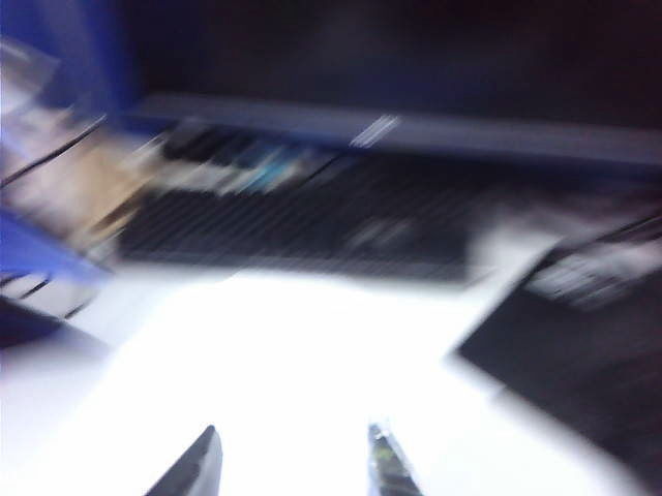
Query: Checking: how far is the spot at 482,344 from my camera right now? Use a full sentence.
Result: From the viewpoint of this photo, the spot at 482,344 is 17.5 in away.
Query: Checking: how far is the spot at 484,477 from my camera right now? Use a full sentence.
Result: From the viewpoint of this photo, the spot at 484,477 is 14.0 in away.
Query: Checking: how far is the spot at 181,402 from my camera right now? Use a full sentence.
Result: From the viewpoint of this photo, the spot at 181,402 is 16.6 in away.
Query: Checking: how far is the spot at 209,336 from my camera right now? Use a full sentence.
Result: From the viewpoint of this photo, the spot at 209,336 is 18.8 in away.
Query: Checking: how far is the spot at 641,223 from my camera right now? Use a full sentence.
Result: From the viewpoint of this photo, the spot at 641,223 is 21.8 in away.
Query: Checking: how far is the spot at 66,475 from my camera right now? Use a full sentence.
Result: From the viewpoint of this photo, the spot at 66,475 is 14.8 in away.
